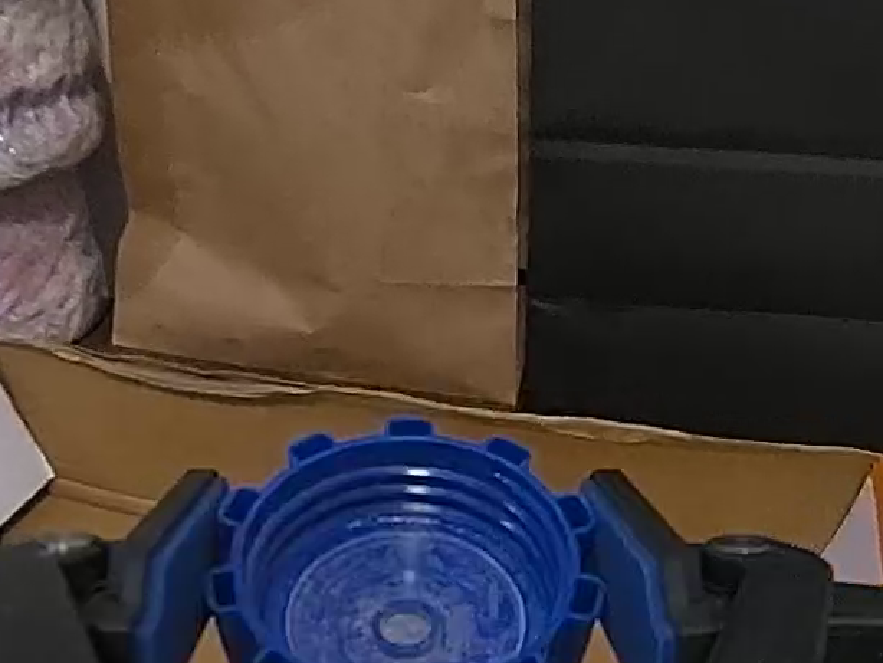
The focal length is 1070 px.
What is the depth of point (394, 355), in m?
0.47
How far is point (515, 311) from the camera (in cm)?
45.8
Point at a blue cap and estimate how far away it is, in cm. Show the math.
Pixel: (406, 583)
Opposite edges: (221, 631), (588, 555)
Apparent size = sqrt((588 - 221)**2 + (631 - 555)**2) = 375 px
Physical size ~ 4.5 cm
Distance from the camera = focal length * physical size / apparent size = 1070 * 4.5 / 375 = 12.8 cm
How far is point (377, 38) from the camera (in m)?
0.44
